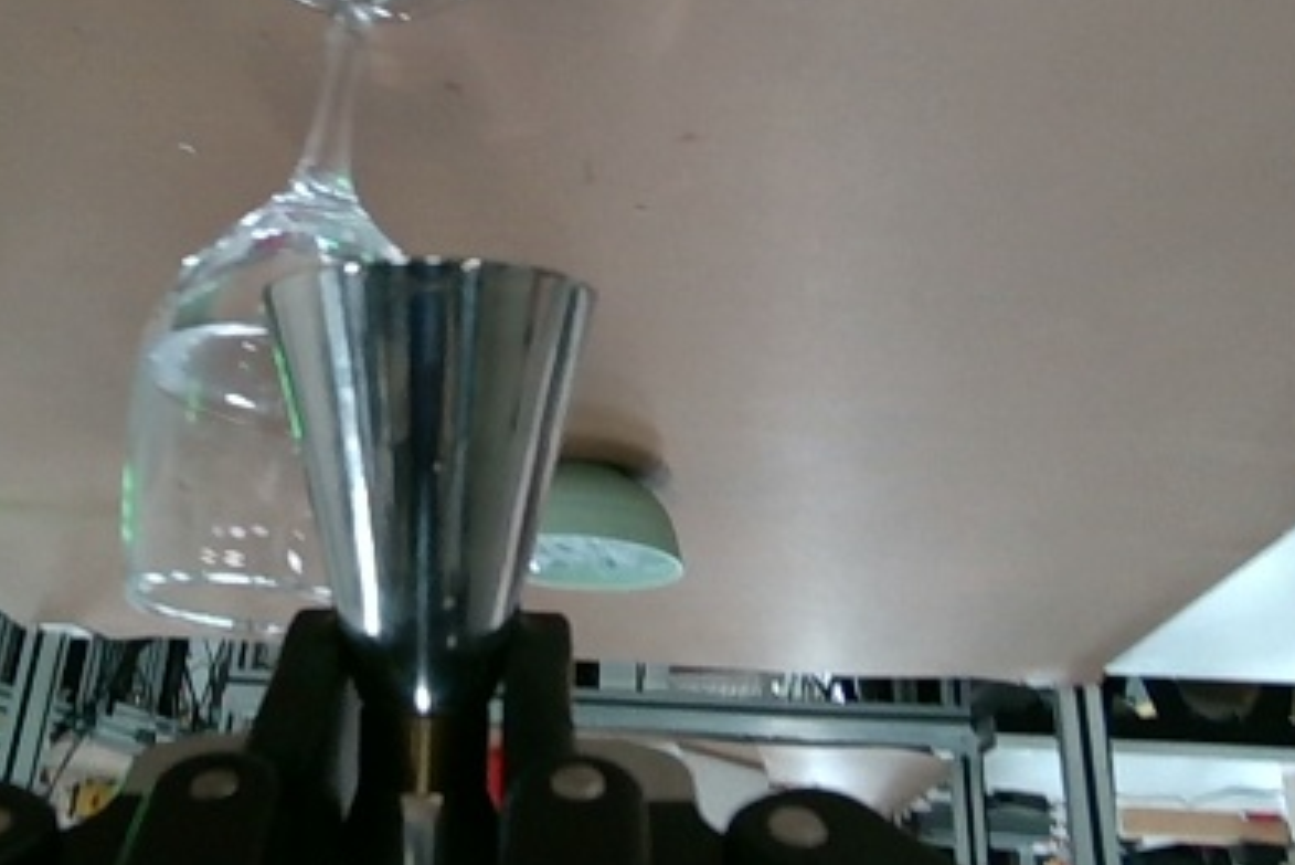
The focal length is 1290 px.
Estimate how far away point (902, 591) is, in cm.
107.1
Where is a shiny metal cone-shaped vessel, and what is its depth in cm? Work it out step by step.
Location: (425, 369)
Edges: (420, 260), (500, 626)
Span in pixels = sqrt((500 - 420)^2 + (626 - 260)^2) = 375 px
Actual span: about 4.3 cm
Distance from the camera = focal length * actual span / span in pixels = 1290 * 4.3 / 375 = 14.8 cm
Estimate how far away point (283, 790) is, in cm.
11.9
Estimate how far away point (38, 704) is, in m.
1.517
